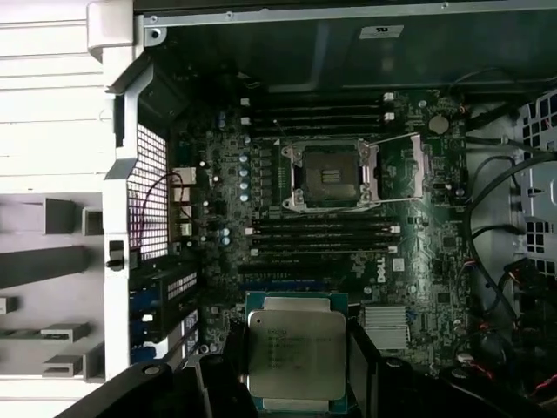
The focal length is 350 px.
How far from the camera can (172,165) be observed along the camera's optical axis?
34.9cm

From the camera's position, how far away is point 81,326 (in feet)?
1.242

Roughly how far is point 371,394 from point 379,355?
0.015 m

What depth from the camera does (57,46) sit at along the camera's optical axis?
405 mm

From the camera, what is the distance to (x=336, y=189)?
0.363 m

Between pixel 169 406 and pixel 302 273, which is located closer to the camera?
pixel 169 406

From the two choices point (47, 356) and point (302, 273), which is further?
point (47, 356)

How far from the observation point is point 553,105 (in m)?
0.323

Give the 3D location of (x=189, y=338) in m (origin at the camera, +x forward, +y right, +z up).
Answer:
(0.335, -0.085, -0.120)

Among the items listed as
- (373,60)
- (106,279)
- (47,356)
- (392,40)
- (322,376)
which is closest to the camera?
(322,376)

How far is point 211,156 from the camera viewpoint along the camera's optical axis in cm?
37.2

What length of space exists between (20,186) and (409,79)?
0.452 metres

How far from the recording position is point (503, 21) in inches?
9.03

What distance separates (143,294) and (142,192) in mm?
76

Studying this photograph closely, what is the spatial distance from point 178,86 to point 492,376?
1.337 feet

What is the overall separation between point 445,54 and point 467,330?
0.269 m

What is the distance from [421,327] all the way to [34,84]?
52.0 cm

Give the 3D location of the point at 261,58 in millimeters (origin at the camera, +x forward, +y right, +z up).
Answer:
(292, -13, 133)

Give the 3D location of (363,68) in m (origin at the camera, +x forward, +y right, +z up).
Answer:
(0.317, 0.080, 0.136)

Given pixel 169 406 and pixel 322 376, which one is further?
pixel 322 376

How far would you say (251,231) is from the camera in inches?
13.73

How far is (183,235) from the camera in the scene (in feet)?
1.165

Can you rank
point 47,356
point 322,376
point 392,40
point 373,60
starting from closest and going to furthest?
1. point 322,376
2. point 392,40
3. point 373,60
4. point 47,356
